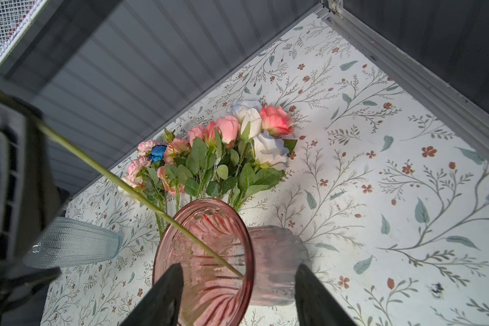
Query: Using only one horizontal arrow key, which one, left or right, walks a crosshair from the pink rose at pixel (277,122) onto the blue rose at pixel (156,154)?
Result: left
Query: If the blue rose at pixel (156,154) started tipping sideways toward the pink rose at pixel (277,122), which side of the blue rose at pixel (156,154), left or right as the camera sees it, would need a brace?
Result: right
